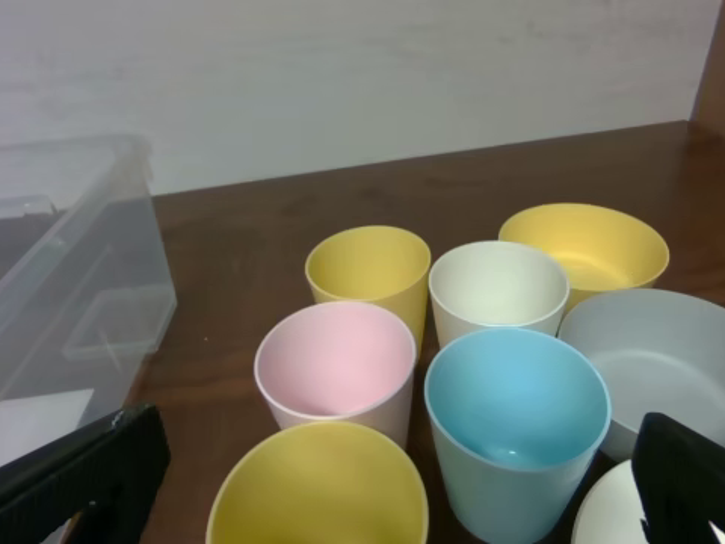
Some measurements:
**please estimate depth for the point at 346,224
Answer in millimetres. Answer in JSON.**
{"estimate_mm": 503}

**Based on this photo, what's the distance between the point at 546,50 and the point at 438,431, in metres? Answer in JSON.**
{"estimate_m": 0.539}

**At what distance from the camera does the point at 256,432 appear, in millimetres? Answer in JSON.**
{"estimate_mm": 305}

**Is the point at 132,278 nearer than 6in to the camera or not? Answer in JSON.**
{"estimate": false}

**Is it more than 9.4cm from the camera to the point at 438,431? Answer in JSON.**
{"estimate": true}

